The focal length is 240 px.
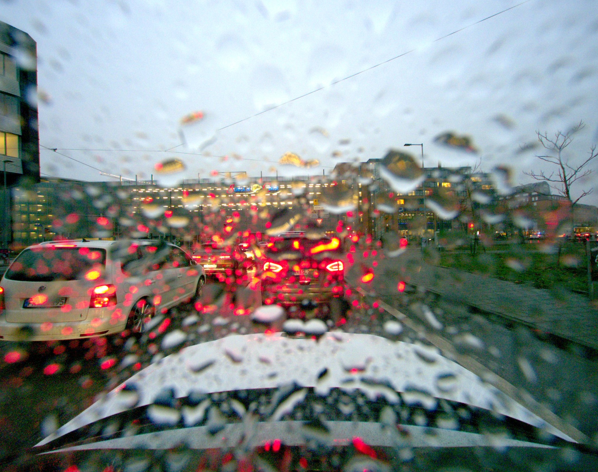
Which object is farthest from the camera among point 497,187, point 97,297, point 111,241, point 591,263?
point 497,187

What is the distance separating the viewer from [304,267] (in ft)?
15.9

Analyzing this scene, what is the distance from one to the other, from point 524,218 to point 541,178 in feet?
99.1

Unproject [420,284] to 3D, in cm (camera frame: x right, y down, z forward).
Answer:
(385, 154, 767)

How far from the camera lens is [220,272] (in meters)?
9.88

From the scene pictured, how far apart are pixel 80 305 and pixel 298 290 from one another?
3.35 m

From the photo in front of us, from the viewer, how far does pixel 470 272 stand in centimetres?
890

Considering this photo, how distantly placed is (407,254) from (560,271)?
33.2ft

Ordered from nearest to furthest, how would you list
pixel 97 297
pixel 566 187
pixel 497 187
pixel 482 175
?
pixel 97 297, pixel 566 187, pixel 497 187, pixel 482 175

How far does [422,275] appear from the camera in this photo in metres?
9.05

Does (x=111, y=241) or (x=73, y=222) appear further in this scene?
(x=111, y=241)

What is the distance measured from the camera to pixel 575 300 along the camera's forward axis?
5.14 metres

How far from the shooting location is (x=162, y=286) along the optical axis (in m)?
4.63

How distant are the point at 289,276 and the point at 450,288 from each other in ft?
16.5

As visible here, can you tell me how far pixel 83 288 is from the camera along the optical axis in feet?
11.0

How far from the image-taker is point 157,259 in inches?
180

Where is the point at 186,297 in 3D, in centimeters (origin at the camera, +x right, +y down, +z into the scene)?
(-268, 144, 567)

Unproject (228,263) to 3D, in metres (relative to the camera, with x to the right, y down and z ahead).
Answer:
(-2.95, 1.14, 10.00)

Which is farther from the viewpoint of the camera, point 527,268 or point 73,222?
point 527,268

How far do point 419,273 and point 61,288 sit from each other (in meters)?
10.4

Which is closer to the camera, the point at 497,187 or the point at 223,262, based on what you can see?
the point at 223,262

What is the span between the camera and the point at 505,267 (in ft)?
30.7

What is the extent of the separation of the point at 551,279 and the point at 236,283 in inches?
391
